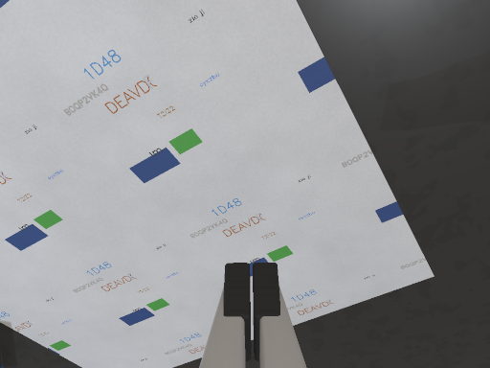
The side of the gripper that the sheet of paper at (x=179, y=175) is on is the left.
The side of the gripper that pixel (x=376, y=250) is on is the right.
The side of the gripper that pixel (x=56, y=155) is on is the left.
